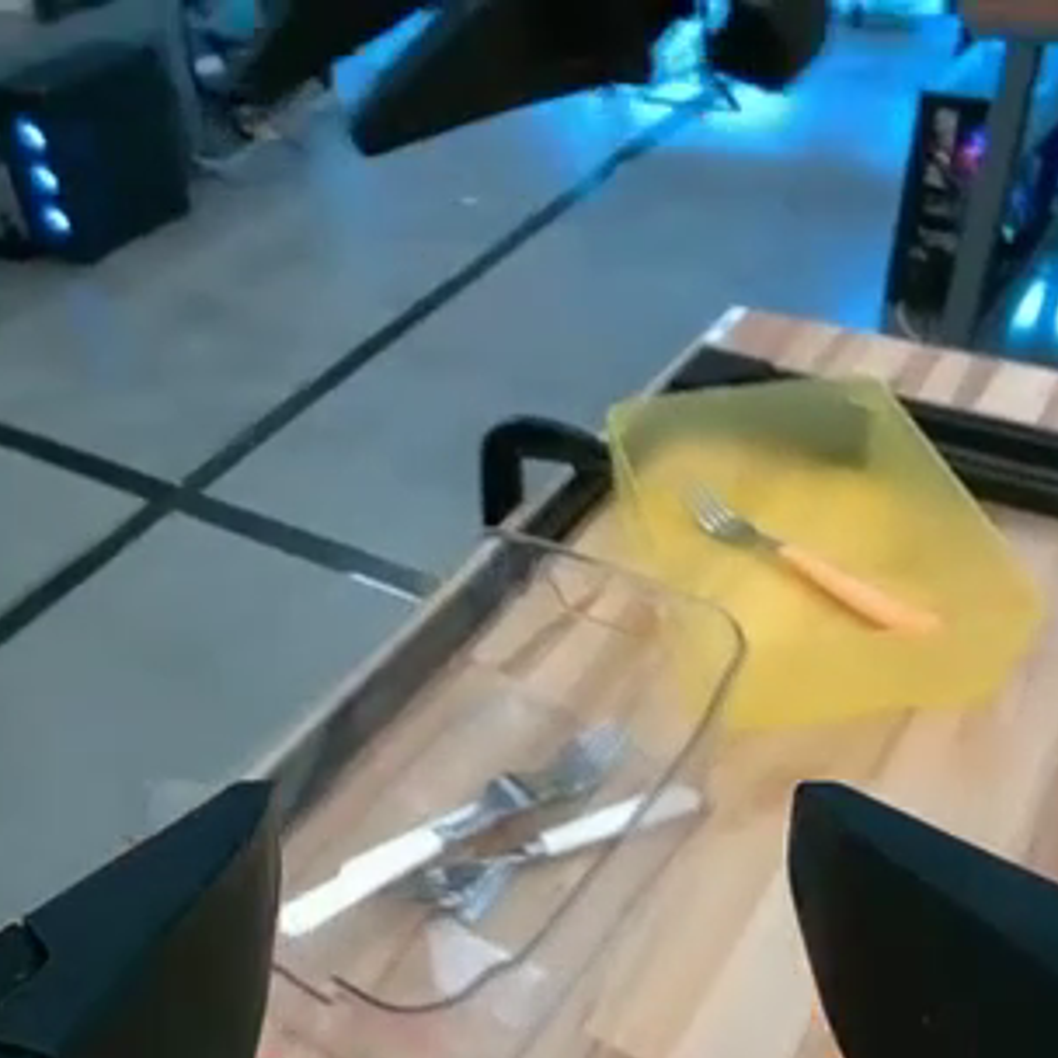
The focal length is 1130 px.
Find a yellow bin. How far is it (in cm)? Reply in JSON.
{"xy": [812, 454], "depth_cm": 78.9}
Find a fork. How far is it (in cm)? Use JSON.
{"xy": [864, 596], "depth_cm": 67.2}
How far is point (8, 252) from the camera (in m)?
3.428
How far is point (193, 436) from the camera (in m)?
2.552
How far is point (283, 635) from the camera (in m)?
2.002
